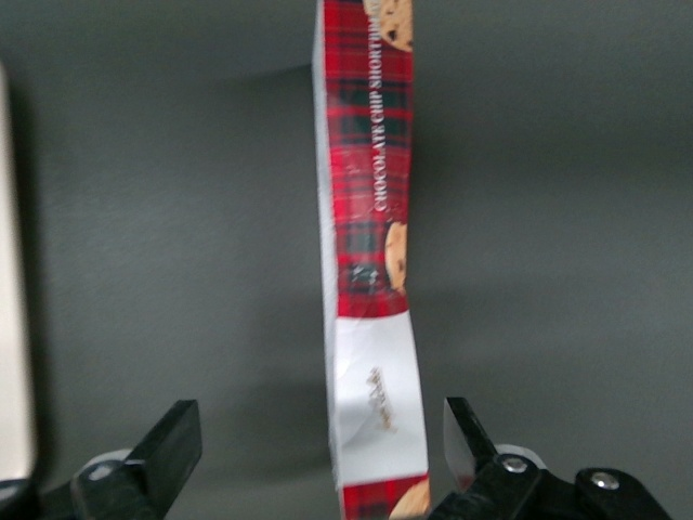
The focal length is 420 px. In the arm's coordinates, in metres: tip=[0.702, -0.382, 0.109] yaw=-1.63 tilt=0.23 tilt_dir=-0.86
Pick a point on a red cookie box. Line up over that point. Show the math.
Red cookie box: at (368, 249)
Where the gripper would land: (303, 350)
Offset right in the picture ≈ 0.025 m
Offset up in the picture ≈ 0.060 m
Picture right, in the arm's axes = (cos(yaw), sin(yaw)) = (cos(-1.63), sin(-1.63)) = (-0.059, -0.998)
Picture up, in the arm's axes = (-sin(yaw), cos(yaw)) = (0.998, -0.059)
Move = offset right × picture right + offset up × picture up = 0.025 × (-0.059, -0.998) + 0.060 × (0.998, -0.059) = (0.058, -0.028) m
Goal = tip + move = (0.702, -0.382) + (0.058, -0.028) = (0.760, -0.410) m
Distance to move = √(0.058² + (-0.028)²) = 0.064 m
Lined up to begin with (within 0.02 m)? 0.064 ≥ 0.02, so no
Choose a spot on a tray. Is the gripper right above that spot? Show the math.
Tray: at (12, 293)
Where the gripper would land: (303, 350)
Offset right in the picture ≈ -0.158 m
Offset up in the picture ≈ 0.039 m
Picture right, in the arm's axes = (cos(yaw), sin(yaw)) = (cos(-1.63), sin(-1.63)) = (-0.059, -0.998)
Picture up, in the arm's axes = (-sin(yaw), cos(yaw)) = (0.998, -0.059)
Move = offset right × picture right + offset up × picture up = -0.158 × (-0.059, -0.998) + 0.039 × (0.998, -0.059) = (0.048, 0.155) m
Goal = tip + move = (0.702, -0.382) + (0.048, 0.155) = (0.750, -0.227) m
Distance to move = √(0.048² + 0.155²) = 0.162 m
Lined up (within 0.02 m)? 0.162 ≥ 0.02, so no
